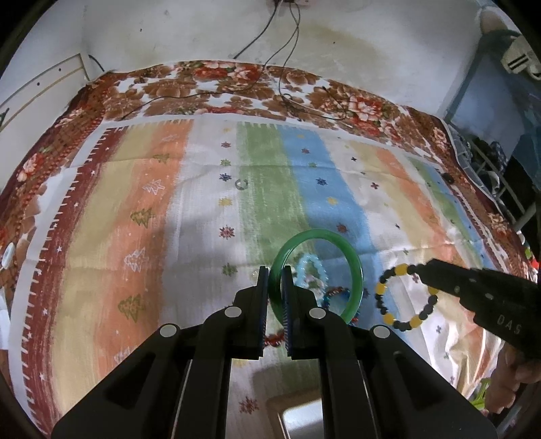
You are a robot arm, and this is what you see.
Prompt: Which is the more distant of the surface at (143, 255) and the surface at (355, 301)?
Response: The surface at (143, 255)

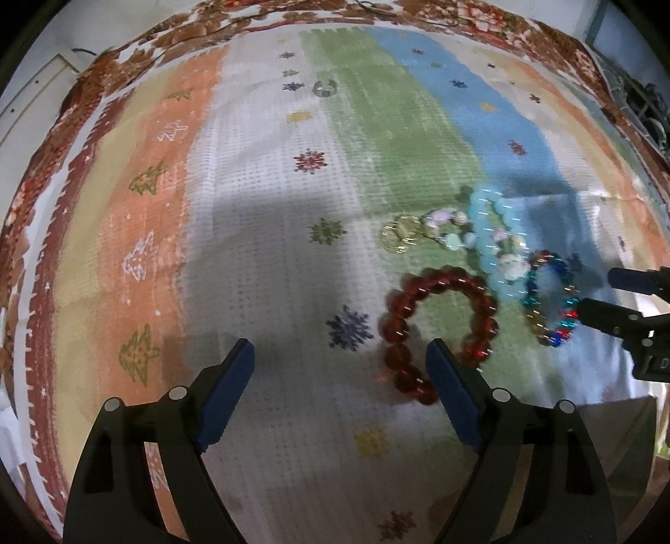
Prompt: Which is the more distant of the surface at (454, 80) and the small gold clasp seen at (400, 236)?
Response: The surface at (454, 80)

